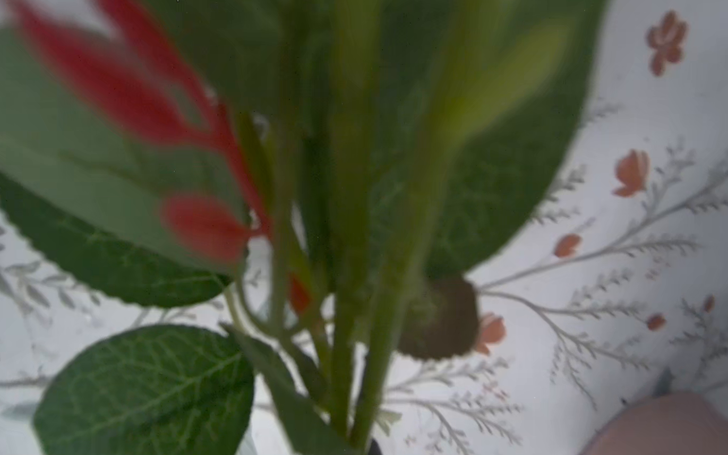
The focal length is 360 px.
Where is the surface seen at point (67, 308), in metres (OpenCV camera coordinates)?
(-0.082, 0.021, 0.094)

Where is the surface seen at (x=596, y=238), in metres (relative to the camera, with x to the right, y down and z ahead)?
(0.084, 0.004, 0.134)

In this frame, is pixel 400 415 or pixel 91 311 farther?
pixel 400 415

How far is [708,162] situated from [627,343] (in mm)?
70

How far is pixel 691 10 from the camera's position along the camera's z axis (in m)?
0.124

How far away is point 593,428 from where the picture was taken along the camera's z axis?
0.156m

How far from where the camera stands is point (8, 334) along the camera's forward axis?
0.091 metres

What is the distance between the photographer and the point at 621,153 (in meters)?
0.129

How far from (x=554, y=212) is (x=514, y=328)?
0.041m

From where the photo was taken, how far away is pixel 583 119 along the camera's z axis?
11.7cm

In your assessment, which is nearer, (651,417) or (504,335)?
(504,335)

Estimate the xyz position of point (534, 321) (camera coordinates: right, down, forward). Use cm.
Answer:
(6.4, 3.3, 13.5)

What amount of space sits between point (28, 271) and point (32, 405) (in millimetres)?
39

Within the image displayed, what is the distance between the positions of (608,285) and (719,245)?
0.051 meters

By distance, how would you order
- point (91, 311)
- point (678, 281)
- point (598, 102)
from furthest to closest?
1. point (678, 281)
2. point (598, 102)
3. point (91, 311)

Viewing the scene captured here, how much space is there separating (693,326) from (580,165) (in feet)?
0.314

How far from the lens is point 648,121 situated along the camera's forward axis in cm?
12.9

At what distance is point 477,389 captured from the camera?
13.6cm

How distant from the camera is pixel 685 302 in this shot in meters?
0.152

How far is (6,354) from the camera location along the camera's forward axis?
3.63 inches

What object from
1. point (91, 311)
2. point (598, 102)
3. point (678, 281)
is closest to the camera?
point (91, 311)

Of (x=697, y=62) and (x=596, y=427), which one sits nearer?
(x=697, y=62)

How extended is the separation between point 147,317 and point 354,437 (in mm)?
66
